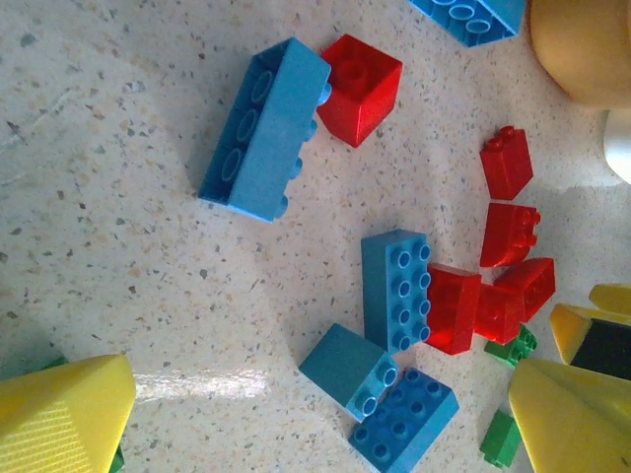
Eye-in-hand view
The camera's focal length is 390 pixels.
Prompt: Which of the blue studded plastic brick at [254, 162] or the red lego at [365, 78] would a wiper moving upward from the image's bottom border reach sooner?
Response: the blue studded plastic brick

Prompt: Suppose the photo is turned upside down. Does the long blue lego at [392, 439] end up nearer the top than the blue studded plastic brick at [254, 162]?
Response: yes

Prompt: Which side of the red lego at [365, 78], left or right in the image, would need padding to protect it from a sideways knock against the blue studded plastic brick at [254, 162]?
Response: left

Prompt: If you extend the line from the blue studded plastic brick at [254, 162] through the long blue lego at [392, 439] beyond the long blue lego at [392, 439], does it keep heading left or right horizontally?
Response: right

Prompt: Treated as a south-up map, would the long blue lego at [392, 439] lie to the north of the red lego at [365, 78]?
Response: yes

